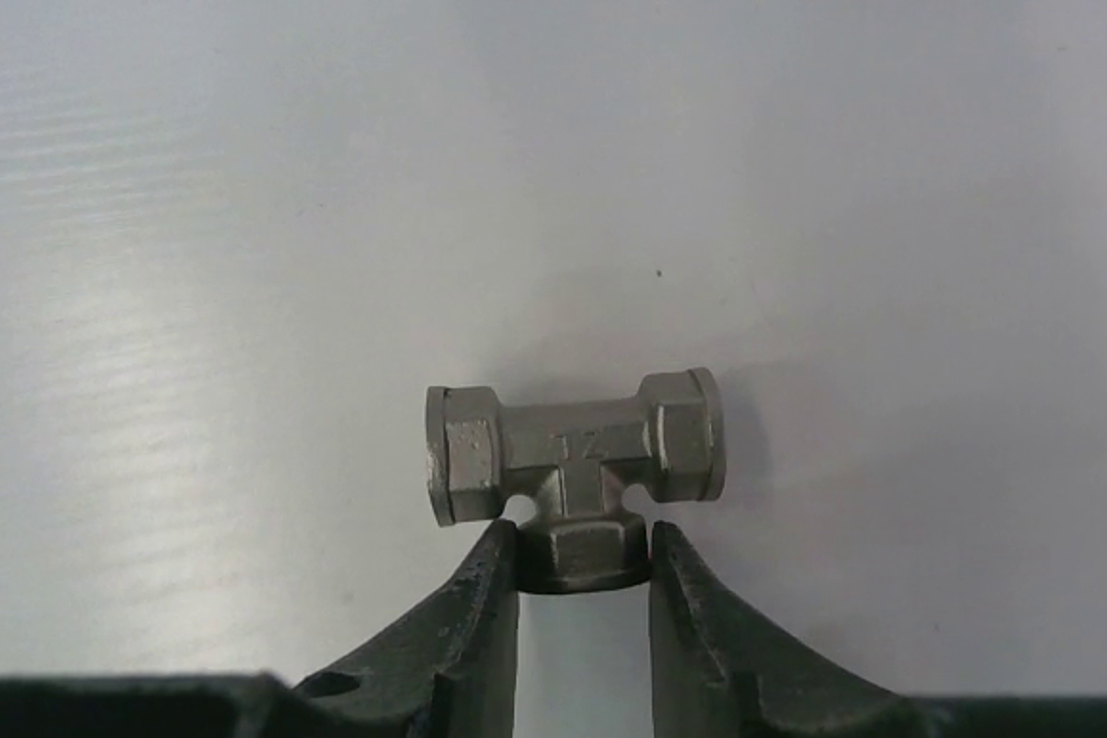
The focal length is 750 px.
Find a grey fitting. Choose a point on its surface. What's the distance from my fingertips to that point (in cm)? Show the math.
Where the fingertips would meet: at (587, 537), depth ~ 14.9 cm
Grey fitting: at (572, 457), depth ~ 13.4 cm
Forward = object depth - fingertip depth = 13.4 - 14.9 = -1.5 cm
Right of the fingertips ~ -0.2 cm
Down from the fingertips ~ -1.6 cm
Distance = sqrt(forward**2 + right**2 + down**2) = sqrt((-1.5)**2 + (-0.2)**2 + (-1.6)**2) = 2.2 cm
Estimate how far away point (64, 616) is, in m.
0.149
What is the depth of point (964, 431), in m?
0.173
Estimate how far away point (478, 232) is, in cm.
16.1
